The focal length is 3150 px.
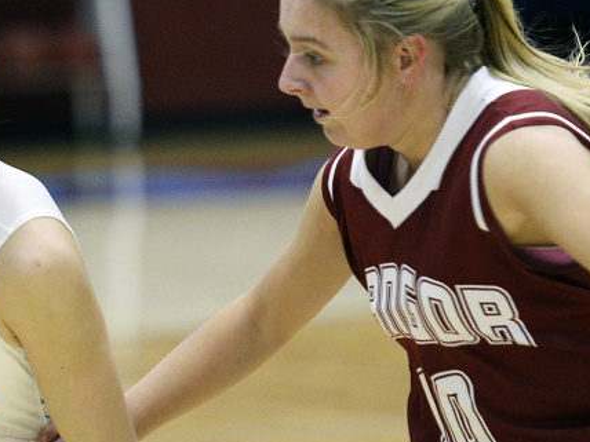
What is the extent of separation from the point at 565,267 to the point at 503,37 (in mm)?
565

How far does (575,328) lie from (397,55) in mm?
492

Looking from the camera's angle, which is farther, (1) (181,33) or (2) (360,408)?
(1) (181,33)

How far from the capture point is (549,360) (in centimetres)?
465

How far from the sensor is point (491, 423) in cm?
476

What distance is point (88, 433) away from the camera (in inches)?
182

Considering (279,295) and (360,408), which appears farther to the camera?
(360,408)

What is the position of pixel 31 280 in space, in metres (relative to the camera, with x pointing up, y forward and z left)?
(-0.09, 4.57, 0.38)

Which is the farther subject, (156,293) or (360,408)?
(156,293)

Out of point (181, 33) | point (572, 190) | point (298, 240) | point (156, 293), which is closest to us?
point (572, 190)

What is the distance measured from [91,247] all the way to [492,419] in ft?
43.4

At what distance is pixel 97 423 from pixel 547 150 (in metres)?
0.79

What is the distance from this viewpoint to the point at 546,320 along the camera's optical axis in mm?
4595

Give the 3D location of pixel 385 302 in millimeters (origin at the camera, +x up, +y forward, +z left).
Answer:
(-127, 4933, -141)

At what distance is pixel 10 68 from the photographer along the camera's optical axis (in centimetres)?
2562

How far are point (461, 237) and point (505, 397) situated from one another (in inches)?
10.7

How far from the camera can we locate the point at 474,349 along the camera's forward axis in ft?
15.5

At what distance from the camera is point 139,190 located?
75.1 feet

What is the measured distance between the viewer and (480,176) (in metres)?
4.57

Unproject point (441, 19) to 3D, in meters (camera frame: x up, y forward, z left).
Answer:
(0.30, 4.78, -0.22)

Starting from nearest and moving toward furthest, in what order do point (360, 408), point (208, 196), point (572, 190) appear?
1. point (572, 190)
2. point (360, 408)
3. point (208, 196)

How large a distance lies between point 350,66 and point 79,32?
21.5m

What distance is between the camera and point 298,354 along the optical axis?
13.2 meters
